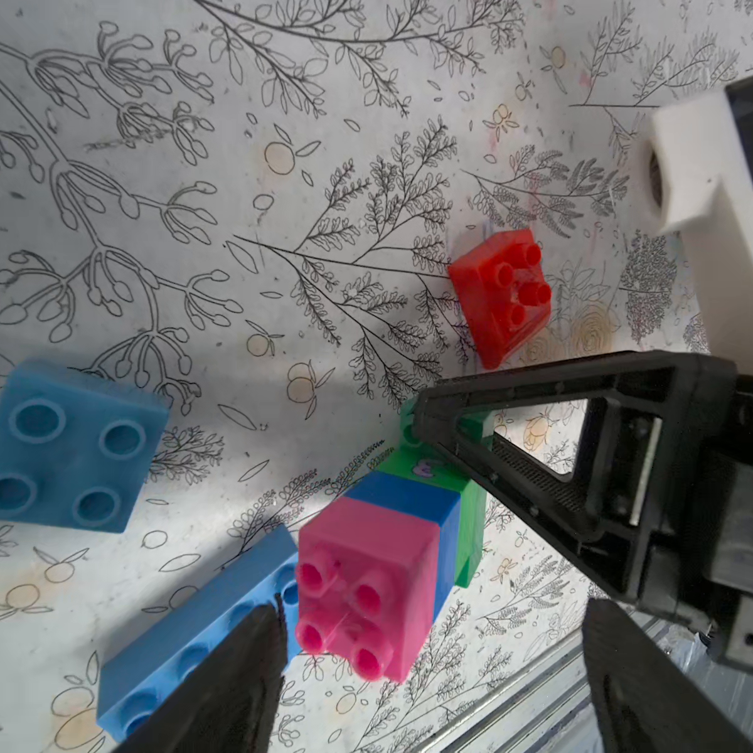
The red brick near (502,293) sits toward which compass direction, east or west, if this photo was taken with the camera level and looking north?
=> east
If this photo were mirrored left to right, would the red brick near (502,293) end up on the left half?
=> yes
If you swept your eyes up from the bottom edge of the picture, which of the pink brick near (368,588) or the light blue square brick near (63,450) would you come to first?
=> the pink brick
Scanning the photo bottom row first and moving up, which gets encountered earlier, the light blue square brick near (63,450) or the pink brick near (368,588)?
=> the pink brick
After rotating the frame by 180°, which direction from the pink brick near (368,588), right or left, would you look to find the light blue oblong brick near (201,638)?
=> right
To slide the light blue square brick near (63,450) toward the pink brick near (368,588), which way do I push it, left or right, from the camera's view?
=> right
